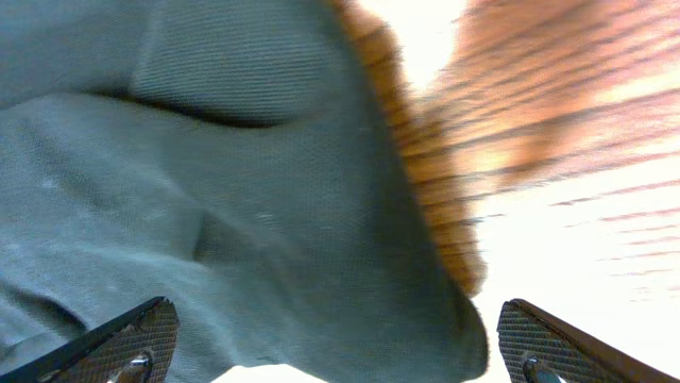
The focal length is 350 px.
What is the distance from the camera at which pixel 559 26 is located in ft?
0.284

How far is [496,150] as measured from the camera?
10.6 cm

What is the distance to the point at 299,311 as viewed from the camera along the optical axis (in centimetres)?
13.7

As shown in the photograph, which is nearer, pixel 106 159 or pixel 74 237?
pixel 106 159

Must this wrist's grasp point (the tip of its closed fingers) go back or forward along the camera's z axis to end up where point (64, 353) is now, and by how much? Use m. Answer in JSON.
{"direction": "back", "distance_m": 0.033}

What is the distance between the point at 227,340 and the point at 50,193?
106 millimetres

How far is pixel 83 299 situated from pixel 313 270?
0.147 metres

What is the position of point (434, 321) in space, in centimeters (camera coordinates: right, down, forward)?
(3.5, 4.7, 12.3)

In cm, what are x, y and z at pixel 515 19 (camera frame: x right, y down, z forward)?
(4.6, -4.4, 8.8)

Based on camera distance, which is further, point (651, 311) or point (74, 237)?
point (74, 237)

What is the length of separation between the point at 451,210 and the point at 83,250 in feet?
0.561

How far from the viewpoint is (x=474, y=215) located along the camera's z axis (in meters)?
0.118

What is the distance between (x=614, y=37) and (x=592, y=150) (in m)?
0.030

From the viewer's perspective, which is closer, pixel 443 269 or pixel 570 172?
pixel 570 172

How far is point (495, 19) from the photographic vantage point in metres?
0.090

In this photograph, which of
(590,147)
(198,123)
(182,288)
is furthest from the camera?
(182,288)

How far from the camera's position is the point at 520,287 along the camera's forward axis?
12.8cm

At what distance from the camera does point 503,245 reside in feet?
0.397

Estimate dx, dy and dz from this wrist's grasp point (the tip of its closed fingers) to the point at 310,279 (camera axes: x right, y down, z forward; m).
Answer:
(-0.009, -0.002, 0.032)

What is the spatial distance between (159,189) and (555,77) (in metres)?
0.137

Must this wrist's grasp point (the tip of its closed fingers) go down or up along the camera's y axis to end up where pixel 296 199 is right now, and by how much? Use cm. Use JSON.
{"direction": "up", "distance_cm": 3.2}

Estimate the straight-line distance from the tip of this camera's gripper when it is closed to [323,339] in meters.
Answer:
0.050

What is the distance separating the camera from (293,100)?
0.106 meters

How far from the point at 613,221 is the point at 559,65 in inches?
2.11

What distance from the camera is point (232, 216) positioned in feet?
0.413

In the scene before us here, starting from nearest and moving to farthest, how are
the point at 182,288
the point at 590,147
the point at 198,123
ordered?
the point at 590,147 → the point at 198,123 → the point at 182,288

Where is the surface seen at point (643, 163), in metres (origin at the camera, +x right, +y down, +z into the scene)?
(0.087, -0.008, 0.097)
